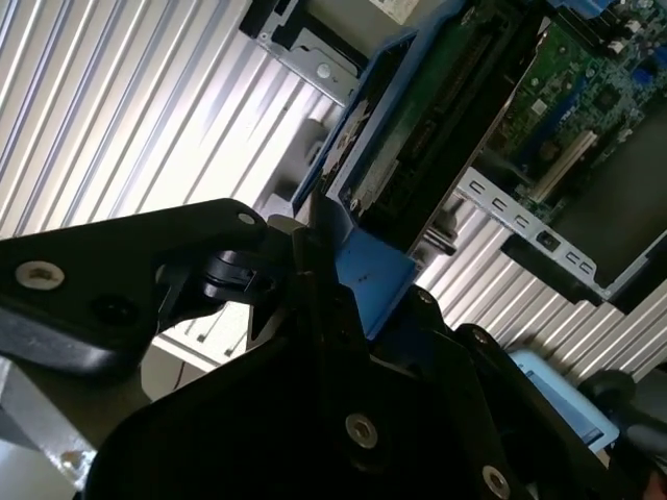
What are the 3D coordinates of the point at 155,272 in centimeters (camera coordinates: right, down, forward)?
(-3.4, 0.4, 7.9)

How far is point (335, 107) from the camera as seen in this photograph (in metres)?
0.428

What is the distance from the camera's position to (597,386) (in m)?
0.562

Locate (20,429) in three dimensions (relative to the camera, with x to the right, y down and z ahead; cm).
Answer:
(-5.1, 3.0, 6.7)

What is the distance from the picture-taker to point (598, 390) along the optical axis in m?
0.562

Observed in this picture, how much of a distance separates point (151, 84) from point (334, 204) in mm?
360

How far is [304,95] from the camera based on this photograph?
42.3 centimetres

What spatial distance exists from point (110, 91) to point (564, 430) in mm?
473

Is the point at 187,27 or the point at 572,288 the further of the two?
the point at 187,27

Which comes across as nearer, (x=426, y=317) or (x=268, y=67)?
(x=426, y=317)

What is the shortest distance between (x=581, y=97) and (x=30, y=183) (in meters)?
0.592

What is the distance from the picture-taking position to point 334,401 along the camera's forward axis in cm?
6.7

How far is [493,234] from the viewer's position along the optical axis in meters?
0.483

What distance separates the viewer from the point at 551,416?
96 millimetres

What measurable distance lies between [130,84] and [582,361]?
64.5 centimetres

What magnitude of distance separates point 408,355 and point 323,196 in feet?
0.250

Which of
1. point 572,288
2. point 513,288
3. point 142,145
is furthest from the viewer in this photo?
point 513,288

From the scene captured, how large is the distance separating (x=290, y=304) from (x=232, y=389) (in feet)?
0.093

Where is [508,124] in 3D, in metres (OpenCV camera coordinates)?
(0.182, -0.129, 0.425)

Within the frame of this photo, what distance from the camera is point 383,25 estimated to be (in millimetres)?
264

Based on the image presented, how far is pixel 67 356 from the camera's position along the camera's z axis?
0.062 metres

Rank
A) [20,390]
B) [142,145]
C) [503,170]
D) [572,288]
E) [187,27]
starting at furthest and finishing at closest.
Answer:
[142,145]
[187,27]
[572,288]
[503,170]
[20,390]

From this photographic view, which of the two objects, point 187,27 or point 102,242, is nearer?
point 102,242
